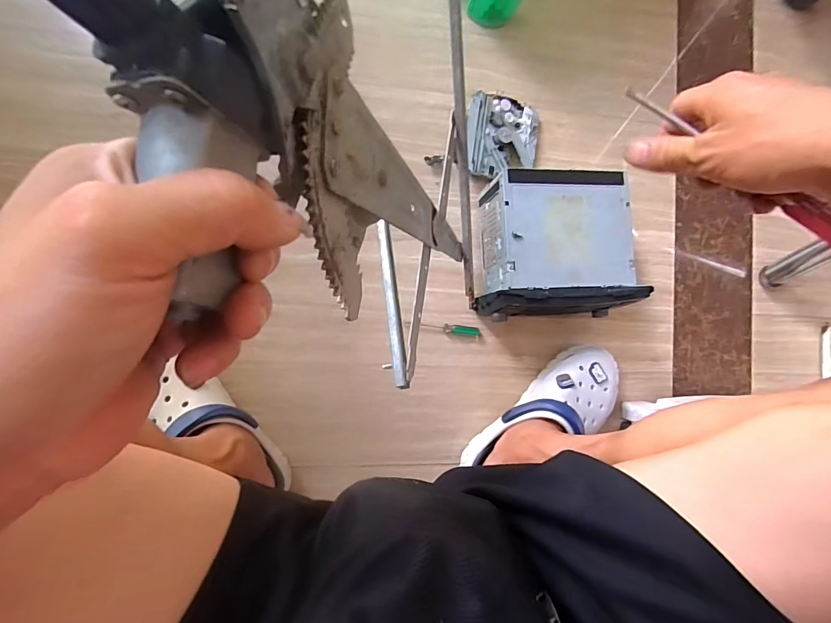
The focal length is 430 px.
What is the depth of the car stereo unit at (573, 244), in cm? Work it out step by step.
Edge pixels: (474, 288), (653, 288)
True size ≈ 24.9 cm
Size in pixels = 653 - 474 = 179 px
Depth = focal length · true size / size in pixels = 430 · 24.9 / 179 = 59.8 cm
